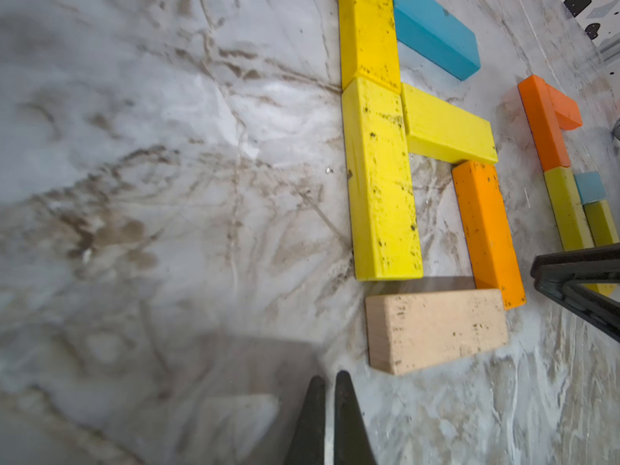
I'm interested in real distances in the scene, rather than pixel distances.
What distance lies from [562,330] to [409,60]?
0.231 meters

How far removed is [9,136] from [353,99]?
0.388 ft

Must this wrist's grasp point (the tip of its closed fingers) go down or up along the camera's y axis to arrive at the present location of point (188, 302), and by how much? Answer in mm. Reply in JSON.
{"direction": "up", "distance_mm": 33}

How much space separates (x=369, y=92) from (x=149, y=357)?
0.131 meters

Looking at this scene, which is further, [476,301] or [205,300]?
[476,301]

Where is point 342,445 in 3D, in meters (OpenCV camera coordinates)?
(0.008, 0.050, 0.064)

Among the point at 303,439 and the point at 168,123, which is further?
the point at 168,123

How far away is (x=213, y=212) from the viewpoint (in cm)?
9.4

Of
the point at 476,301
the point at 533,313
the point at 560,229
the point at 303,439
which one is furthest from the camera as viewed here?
the point at 560,229

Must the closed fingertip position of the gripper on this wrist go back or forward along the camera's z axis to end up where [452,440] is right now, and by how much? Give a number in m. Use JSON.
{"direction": "forward", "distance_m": 0.030}

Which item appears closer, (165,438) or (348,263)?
(165,438)

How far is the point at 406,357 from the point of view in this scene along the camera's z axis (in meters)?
0.103

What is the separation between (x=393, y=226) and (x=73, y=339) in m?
0.112

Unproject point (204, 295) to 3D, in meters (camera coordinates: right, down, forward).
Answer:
(-0.034, 0.019, 0.087)

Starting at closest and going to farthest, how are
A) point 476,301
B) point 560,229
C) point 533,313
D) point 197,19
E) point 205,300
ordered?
point 205,300
point 197,19
point 476,301
point 533,313
point 560,229

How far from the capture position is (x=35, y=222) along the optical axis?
0.072 meters

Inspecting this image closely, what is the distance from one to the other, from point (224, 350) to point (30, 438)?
1.78 inches

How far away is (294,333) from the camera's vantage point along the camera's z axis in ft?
0.321

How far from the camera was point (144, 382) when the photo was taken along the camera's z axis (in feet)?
0.245

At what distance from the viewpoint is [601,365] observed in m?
0.227

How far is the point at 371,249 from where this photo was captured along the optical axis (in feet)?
0.352

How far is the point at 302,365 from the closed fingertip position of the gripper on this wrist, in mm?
10

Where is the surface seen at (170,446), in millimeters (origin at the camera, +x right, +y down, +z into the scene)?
(-39, 57, 74)

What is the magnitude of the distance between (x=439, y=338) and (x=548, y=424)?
0.457 ft

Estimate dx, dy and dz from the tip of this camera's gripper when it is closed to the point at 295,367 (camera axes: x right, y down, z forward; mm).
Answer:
(-9, -7, 2)

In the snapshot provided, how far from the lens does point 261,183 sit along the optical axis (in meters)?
0.105

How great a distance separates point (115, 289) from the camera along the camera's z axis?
77 mm
